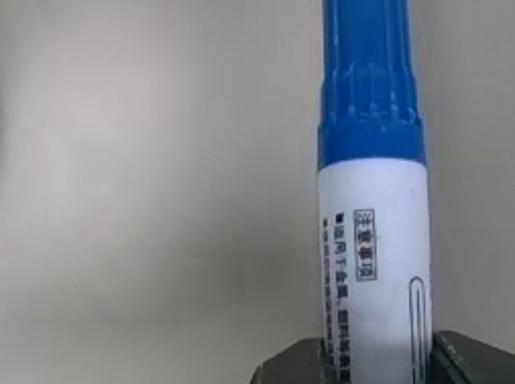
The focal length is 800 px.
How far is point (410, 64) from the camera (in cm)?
10.2
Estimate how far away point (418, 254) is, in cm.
9.6
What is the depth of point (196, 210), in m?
0.127
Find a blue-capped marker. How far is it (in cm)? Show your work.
Location: (375, 224)
Endpoints: (329, 350), (431, 346)
Span in pixels = √((431 − 329)² + (350 − 346)²) = 102 px
Physical span ≈ 1.2 cm
Depth = focal length × physical span / span in pixels = 800 × 1.2 / 102 = 9.4 cm
